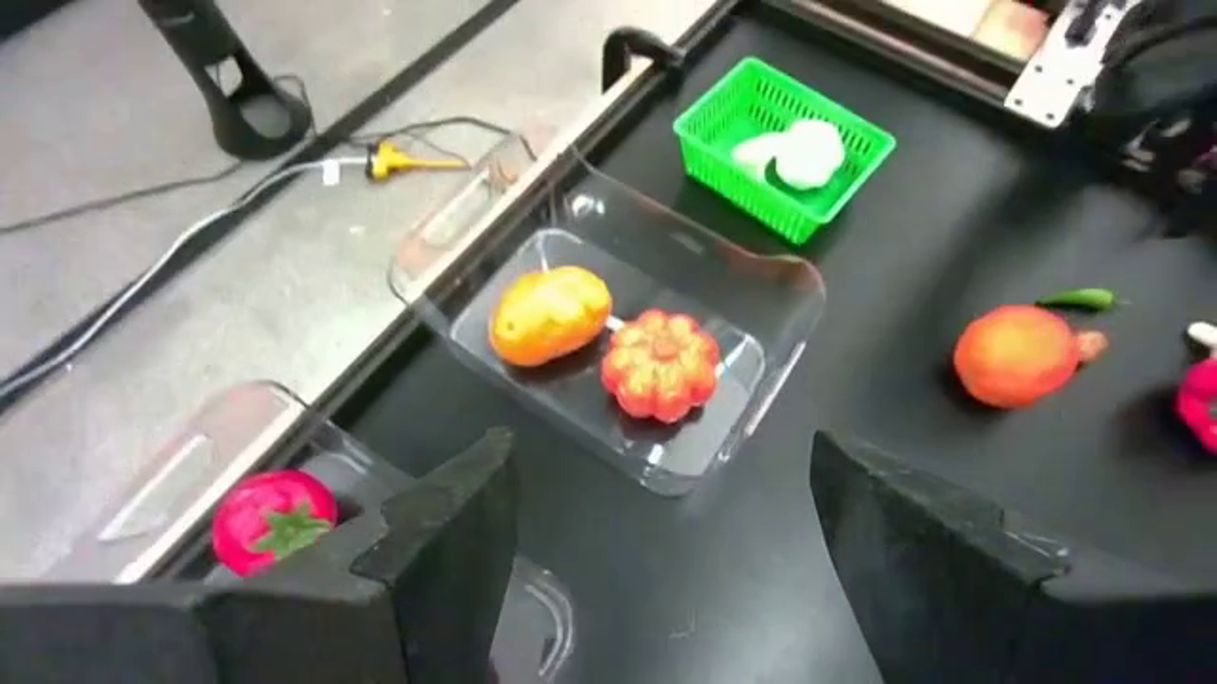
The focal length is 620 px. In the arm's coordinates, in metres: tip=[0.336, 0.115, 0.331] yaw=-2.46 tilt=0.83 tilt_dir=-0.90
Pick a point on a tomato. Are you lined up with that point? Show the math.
Tomato: pixel (276, 513)
Where the gripper would land if lowered straight down: (627, 611)
Error right in the image: about -0.214 m
Error up in the image: about 0.049 m
Image right, in the arm's axes = (cos(yaw), sin(yaw)) = (cos(-2.46), sin(-2.46)) = (-0.777, -0.630)
Image up, in the arm's axes = (-sin(yaw), cos(yaw)) = (0.630, -0.777)
Move = error right * image right + error up * image up = -0.214 * (-0.777, -0.630) + 0.049 * (0.630, -0.777) = (0.197, 0.097) m
Target = tip + move = (0.336, 0.115) + (0.197, 0.097) = (0.533, 0.212) m
Distance to move = sqrt(0.197^2 + 0.097^2) = 0.220 m
Lined up (within 0.02 m)? 0.220 >= 0.02, so no
